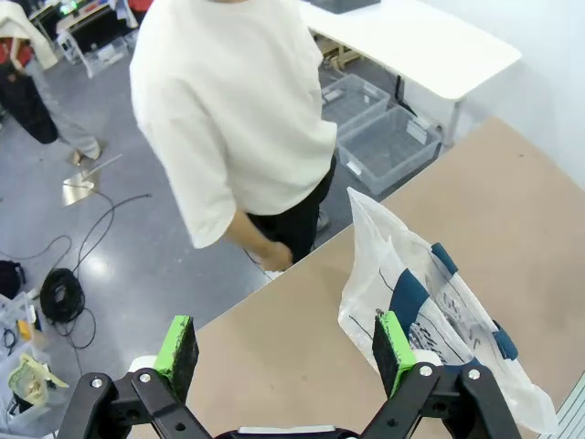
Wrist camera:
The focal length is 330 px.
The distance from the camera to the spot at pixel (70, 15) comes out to 295 centimetres.
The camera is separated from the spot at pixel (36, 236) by 197 centimetres.
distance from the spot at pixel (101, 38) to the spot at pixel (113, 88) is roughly 99 centimetres
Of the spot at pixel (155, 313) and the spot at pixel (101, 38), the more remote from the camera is the spot at pixel (101, 38).
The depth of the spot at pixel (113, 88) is 274 centimetres.
